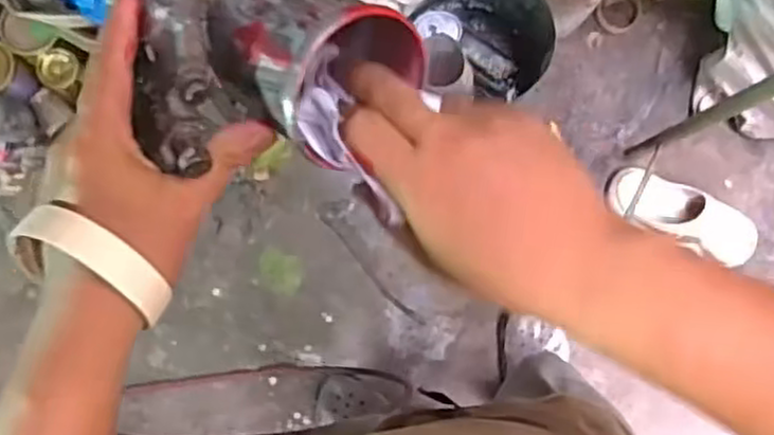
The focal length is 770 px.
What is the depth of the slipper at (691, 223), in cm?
145.2
